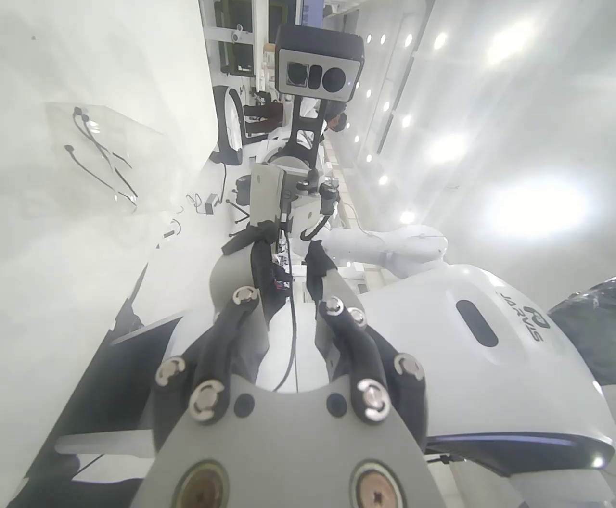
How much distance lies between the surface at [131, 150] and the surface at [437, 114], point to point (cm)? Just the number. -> 551.7
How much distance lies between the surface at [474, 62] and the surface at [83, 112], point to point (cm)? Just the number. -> 555.6
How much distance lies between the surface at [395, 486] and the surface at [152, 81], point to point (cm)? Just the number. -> 44.9
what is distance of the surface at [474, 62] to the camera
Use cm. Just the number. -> 359.2
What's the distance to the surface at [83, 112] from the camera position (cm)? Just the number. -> 20.2
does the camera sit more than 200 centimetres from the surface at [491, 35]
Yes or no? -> yes
